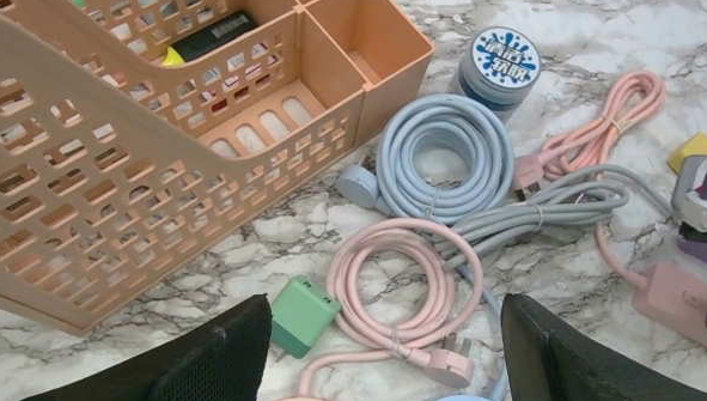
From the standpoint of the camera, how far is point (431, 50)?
398mm

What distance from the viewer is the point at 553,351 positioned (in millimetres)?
96

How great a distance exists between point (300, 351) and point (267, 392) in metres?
0.042

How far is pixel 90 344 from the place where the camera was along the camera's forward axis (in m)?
0.376

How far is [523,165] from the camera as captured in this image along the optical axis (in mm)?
431

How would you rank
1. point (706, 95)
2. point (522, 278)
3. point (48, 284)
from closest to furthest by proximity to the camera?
point (48, 284)
point (522, 278)
point (706, 95)

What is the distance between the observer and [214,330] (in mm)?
112

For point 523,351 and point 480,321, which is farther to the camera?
point 480,321

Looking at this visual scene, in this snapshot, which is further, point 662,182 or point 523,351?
point 662,182

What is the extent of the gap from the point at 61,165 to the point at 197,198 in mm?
109

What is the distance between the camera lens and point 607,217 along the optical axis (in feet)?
1.497

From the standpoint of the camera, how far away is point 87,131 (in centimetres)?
22.4

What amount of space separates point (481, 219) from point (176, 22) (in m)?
0.292

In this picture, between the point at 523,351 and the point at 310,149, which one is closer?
the point at 523,351

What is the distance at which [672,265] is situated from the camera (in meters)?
0.415

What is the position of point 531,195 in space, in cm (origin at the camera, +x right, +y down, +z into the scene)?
(15.9, -0.4, 44.9)

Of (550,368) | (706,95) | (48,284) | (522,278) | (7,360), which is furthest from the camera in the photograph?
(706,95)

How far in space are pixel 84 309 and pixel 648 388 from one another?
0.358 meters

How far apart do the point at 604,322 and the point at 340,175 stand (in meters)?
0.257

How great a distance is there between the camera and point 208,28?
0.468 meters

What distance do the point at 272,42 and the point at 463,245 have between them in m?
0.208

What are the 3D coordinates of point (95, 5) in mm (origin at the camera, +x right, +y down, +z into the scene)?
(-176, -133, 388)

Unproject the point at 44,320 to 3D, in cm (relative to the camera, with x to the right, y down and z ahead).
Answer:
(-18.2, 7.2, 32.4)
